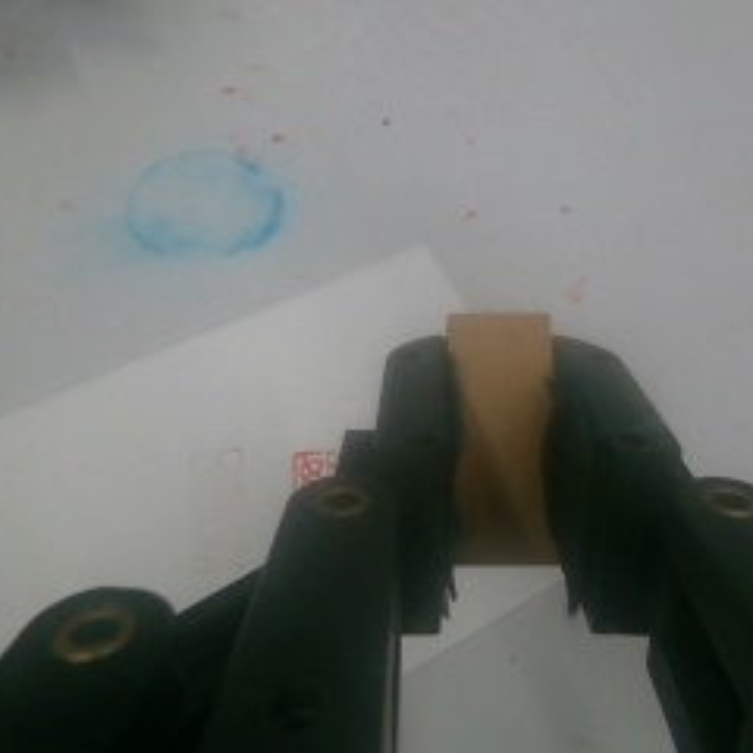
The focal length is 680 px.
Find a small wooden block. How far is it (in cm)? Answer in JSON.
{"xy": [500, 428], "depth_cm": 9.6}
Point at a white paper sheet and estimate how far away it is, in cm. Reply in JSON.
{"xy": [95, 519], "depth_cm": 16.8}
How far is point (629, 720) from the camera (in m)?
0.159
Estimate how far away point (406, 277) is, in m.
0.211
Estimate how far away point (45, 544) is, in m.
0.164
